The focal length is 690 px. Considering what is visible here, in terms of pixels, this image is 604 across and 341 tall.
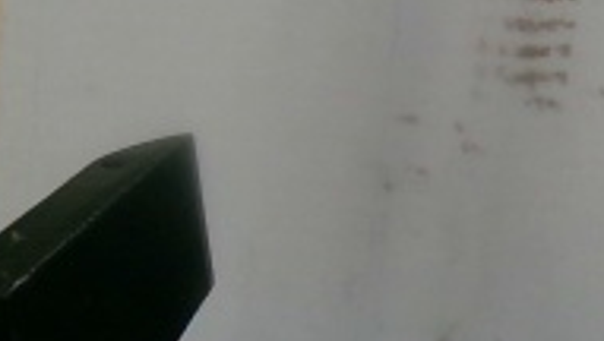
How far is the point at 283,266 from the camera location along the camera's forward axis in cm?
33.0

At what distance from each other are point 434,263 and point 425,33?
102mm

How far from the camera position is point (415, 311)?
0.308 metres

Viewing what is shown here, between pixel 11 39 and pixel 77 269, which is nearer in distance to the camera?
pixel 77 269

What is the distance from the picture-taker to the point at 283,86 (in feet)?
1.052

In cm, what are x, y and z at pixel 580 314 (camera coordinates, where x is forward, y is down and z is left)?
(28.0, 6.2, -11.8)

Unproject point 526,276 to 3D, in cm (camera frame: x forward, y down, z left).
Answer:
(28.7, 4.6, -9.7)

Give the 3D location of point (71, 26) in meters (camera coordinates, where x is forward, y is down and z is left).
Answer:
(0.360, -0.070, 0.109)

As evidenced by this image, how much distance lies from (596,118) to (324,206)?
0.418ft

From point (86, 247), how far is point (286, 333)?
0.871ft

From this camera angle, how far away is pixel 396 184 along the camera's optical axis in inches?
12.00

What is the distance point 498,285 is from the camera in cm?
29.2

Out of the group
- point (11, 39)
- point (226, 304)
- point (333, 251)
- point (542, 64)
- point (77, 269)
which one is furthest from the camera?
point (11, 39)

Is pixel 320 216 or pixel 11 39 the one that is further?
pixel 11 39

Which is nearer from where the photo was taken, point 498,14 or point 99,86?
point 498,14

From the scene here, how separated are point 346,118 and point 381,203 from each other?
1.63 inches

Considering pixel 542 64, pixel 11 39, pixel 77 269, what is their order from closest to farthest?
pixel 77 269
pixel 542 64
pixel 11 39

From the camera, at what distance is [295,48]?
31.6 centimetres

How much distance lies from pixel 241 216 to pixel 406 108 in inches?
3.71

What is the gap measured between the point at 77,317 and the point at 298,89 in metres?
0.248

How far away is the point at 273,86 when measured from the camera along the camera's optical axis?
1.058 feet

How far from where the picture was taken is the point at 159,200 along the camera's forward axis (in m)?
0.091

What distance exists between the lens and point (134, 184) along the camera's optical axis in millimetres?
86
